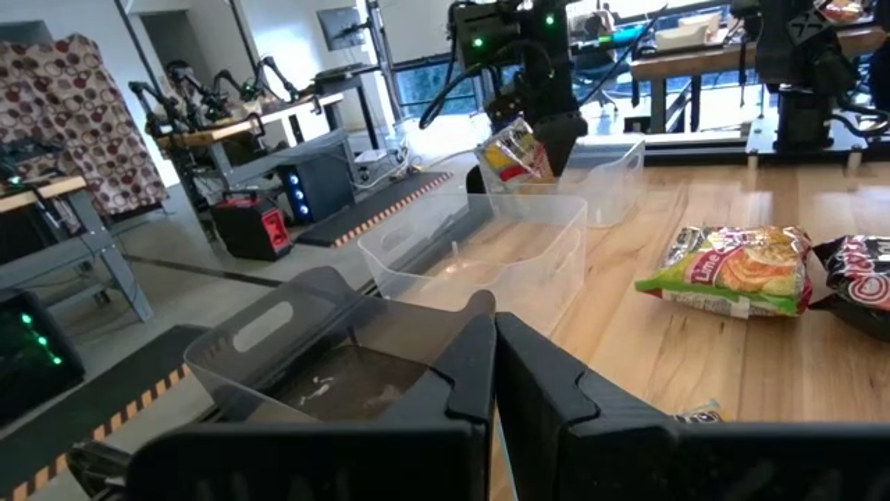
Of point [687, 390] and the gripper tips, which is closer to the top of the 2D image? The gripper tips
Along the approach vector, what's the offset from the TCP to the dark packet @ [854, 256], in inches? 7.8 in
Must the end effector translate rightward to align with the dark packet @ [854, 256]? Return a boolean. True
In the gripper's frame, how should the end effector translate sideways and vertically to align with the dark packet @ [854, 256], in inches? 10.8 in to the right, 2.1 in down
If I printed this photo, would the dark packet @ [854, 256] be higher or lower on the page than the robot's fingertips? Higher
